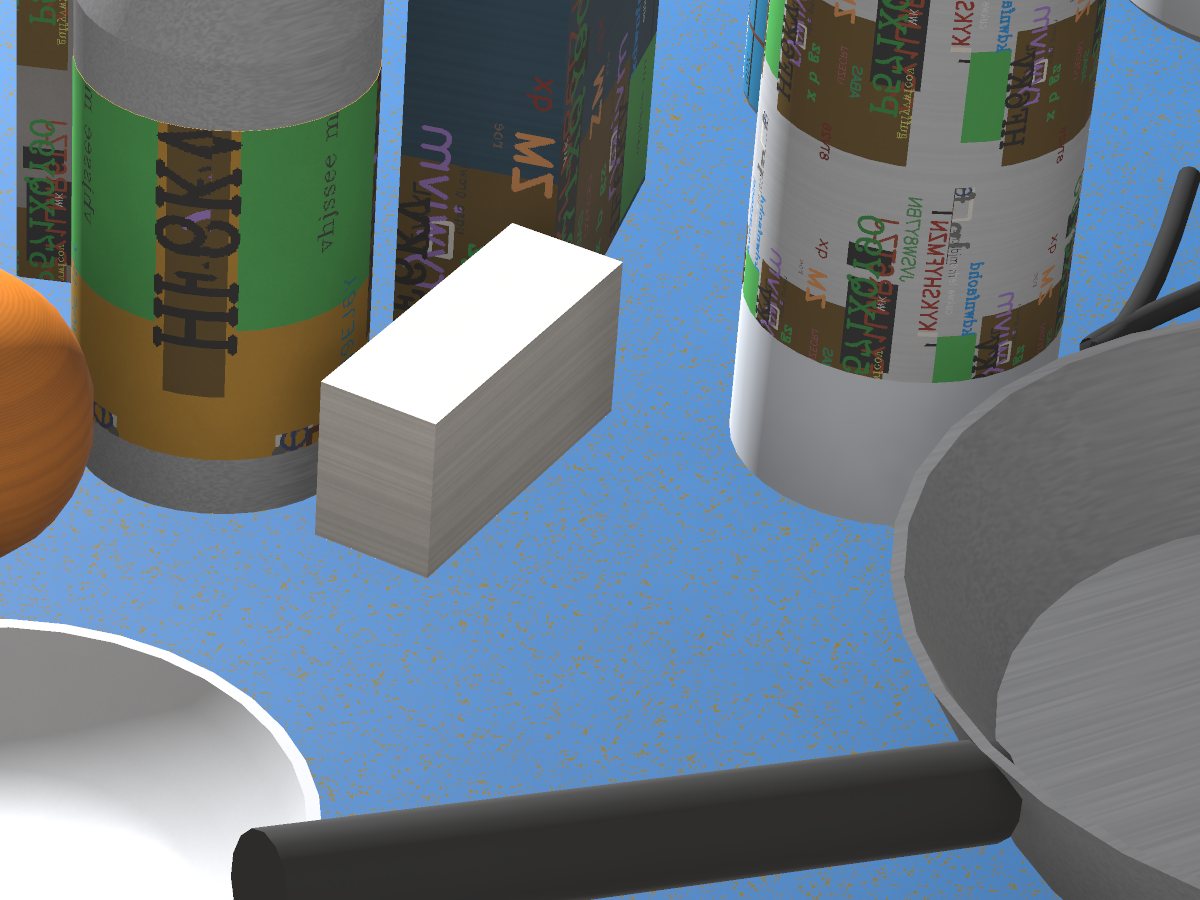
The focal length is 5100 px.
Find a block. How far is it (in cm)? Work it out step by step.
Location: (466, 399)
Endpoints: (315, 533), (616, 260)
Size in the image = sqrt((616 - 315)^2 + (533 - 260)^2) = 406 px
Real size ≈ 9.8 cm
Depth = focal length * real size / size in the image = 5100 * 9.8 / 406 = 123.1 cm
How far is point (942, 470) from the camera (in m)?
1.132
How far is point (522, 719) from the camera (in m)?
1.118
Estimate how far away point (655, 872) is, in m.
0.997
